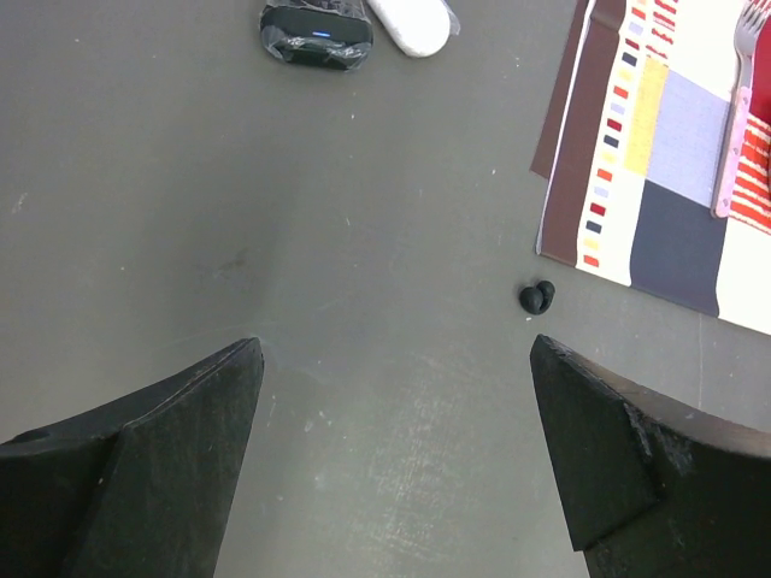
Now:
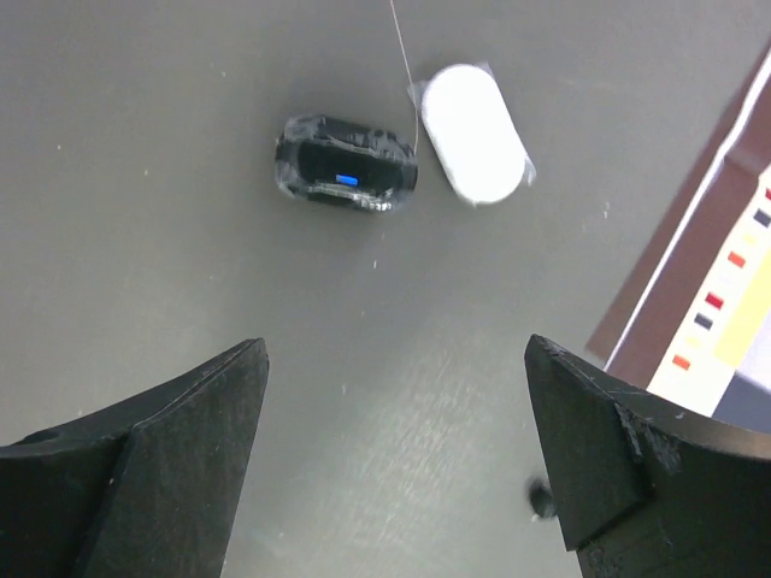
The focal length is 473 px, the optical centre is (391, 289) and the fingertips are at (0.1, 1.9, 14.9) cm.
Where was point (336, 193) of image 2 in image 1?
[315, 47]
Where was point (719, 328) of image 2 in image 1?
[623, 145]
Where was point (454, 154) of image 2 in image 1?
[395, 12]
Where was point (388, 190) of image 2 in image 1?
[354, 43]
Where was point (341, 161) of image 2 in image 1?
[315, 21]
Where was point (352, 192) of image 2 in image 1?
[327, 44]
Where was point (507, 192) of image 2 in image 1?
[442, 42]
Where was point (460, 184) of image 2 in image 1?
[404, 39]
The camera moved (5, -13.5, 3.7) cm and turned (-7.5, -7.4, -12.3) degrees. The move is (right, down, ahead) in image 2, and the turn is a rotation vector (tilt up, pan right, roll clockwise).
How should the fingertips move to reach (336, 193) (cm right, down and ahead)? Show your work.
Match in image 1: (315, 47)
Lens distortion: small
Without the rotation = (315, 47) rotated by (7.5, 7.4, 12.3) degrees = (437, -40)
Parallax in y = -40 - 193 = -233 px
Pixels from centre = -40 - 289 = -329 px
Depth = (focal length * move down - pixels from centre * move ahead) / parallax = (473 * (-13.5) - (-329) * 3.7) / (-233) = (-6385.5 - (-1217.3)) / (-233) = -5168.2 / (-233) = 22.2 cm
Right of the camera = (x - centre x) * depth / focal length = (336 - 391) * 22.2 / 473 = -2.6 cm
Down from the camera = (y - centre y) * depth / focal length = (193 - 289) * 22.2 / 473 = -4.5 cm
From the fingertips = (right, down, depth) - fingertips = (-2.6, -4.5, 22.2) - (0.1, 1.9, 14.9) = (-2.7, -6.4, 7.3) cm
Between the fingers? no
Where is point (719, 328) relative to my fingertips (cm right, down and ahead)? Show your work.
Match in image 1: (623, 145)
Lens distortion: small
Without the rotation = (623, 145) rotated by (7.5, 7.4, 12.3) degrees = (754, 127)
Parallax in y = 127 - 328 = -201 px
Pixels from centre = 127 - 289 = -162 px
Depth = (focal length * move down - pixels from centre * move ahead) / parallax = (473 * (-13.5) - (-162) * 3.7) / (-201) = (-6385.5 - (-599.4)) / (-201) = -5786.1 / (-201) = 28.8 cm
Right of the camera ~ 20.3 cm
Down from the camera ~ 2.4 cm
From the fingertips = (right, down, depth) - fingertips = (20.3, 2.4, 28.8) - (0.1, 1.9, 14.9) = (20.2, 0.5, 13.9) cm
Between the fingers? no
